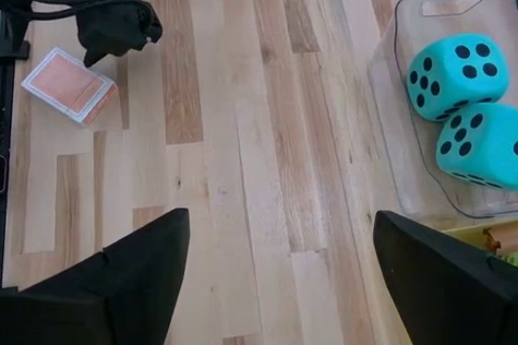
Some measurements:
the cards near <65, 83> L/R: Left
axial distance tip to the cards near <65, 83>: 362 mm
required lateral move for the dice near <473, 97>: Right
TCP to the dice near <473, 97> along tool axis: 303 mm
